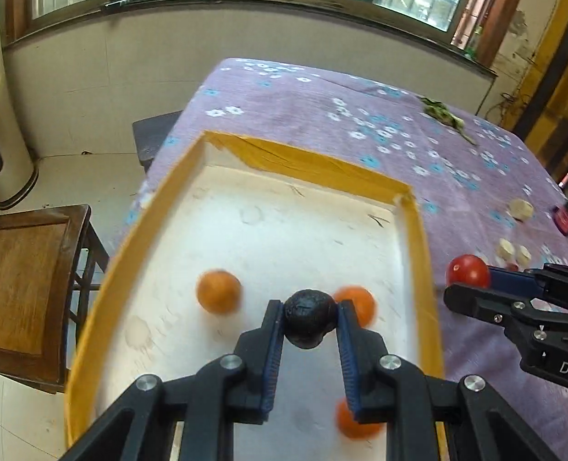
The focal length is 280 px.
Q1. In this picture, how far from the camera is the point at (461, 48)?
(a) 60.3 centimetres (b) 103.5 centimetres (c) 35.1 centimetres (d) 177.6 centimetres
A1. (b) 103.5 centimetres

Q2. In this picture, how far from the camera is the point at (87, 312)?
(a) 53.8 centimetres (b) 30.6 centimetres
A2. (a) 53.8 centimetres

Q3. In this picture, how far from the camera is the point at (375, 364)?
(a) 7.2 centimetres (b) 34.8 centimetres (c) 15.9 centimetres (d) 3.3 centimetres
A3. (a) 7.2 centimetres

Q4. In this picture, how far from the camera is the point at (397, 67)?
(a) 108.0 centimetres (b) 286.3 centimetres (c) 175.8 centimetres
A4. (a) 108.0 centimetres

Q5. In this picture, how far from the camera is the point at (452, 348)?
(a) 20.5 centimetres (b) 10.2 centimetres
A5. (a) 20.5 centimetres

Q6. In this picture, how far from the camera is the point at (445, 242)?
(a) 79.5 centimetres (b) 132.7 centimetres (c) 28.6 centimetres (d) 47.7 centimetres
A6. (c) 28.6 centimetres

